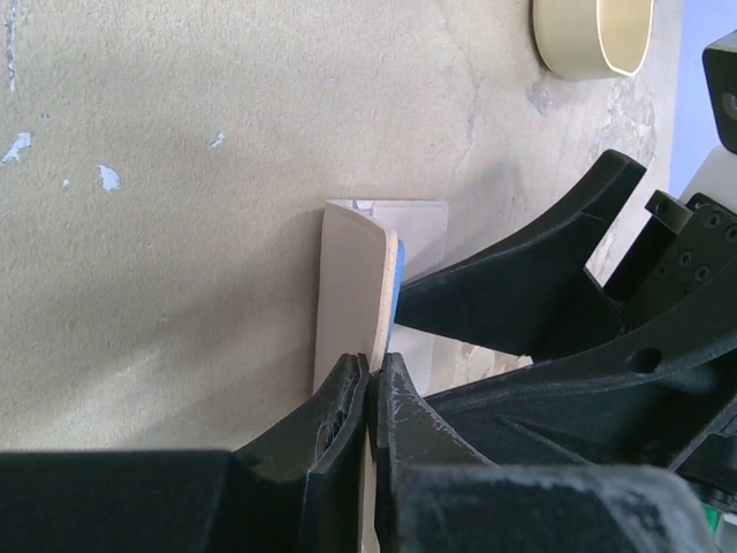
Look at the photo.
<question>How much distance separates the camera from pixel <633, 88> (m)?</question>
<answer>0.447 meters</answer>
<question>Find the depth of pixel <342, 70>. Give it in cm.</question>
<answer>20.0 centimeters</answer>
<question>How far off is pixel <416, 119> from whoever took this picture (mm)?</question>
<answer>237 millimeters</answer>
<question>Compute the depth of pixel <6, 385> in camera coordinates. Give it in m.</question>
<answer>0.136 meters</answer>
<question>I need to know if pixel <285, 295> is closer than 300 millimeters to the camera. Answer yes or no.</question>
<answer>yes</answer>
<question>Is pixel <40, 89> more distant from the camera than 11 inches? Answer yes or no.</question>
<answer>no</answer>
